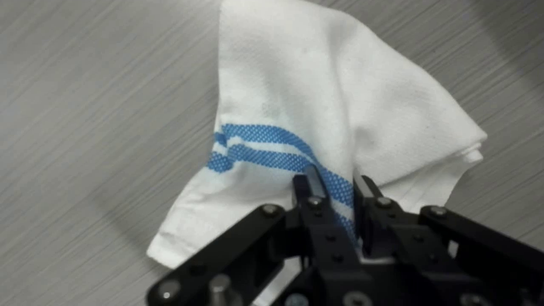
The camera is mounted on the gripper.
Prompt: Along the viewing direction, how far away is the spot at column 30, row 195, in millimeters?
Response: Roughly 195 mm

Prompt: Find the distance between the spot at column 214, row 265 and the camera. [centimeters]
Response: Roughly 9.1 cm

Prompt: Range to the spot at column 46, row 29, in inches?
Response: Roughly 6.9 in

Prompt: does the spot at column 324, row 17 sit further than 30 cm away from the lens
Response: No

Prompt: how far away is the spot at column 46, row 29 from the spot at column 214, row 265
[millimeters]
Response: Roughly 174 mm

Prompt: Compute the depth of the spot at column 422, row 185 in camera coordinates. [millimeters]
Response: Roughly 166 mm

